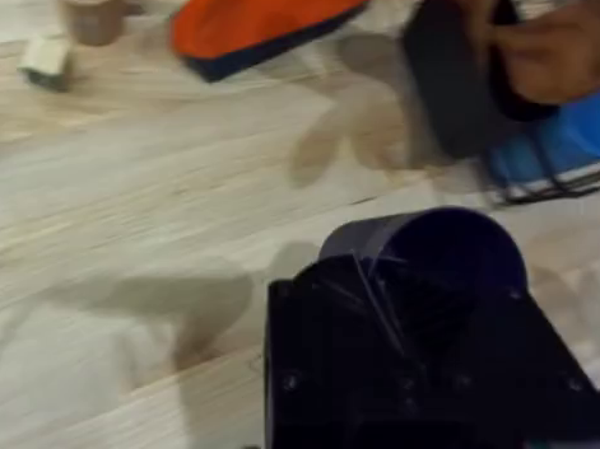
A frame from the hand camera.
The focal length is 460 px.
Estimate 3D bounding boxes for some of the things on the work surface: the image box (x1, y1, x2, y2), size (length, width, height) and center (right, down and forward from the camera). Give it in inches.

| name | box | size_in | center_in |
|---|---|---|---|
| white toy block | [19, 37, 70, 92] | [1.4, 1.3, 1.3] | [-8.5, -5.4, 15.0] |

